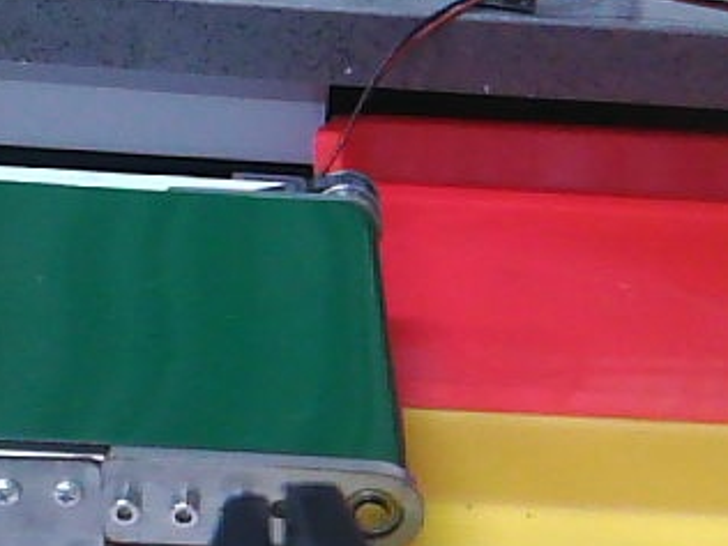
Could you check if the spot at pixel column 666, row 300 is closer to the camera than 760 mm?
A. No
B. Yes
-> B
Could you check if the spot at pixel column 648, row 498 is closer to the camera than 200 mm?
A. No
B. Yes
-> A
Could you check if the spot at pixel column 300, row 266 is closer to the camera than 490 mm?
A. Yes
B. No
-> A
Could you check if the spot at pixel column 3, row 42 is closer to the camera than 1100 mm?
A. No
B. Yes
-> B
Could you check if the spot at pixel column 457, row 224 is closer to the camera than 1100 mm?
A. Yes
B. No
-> A
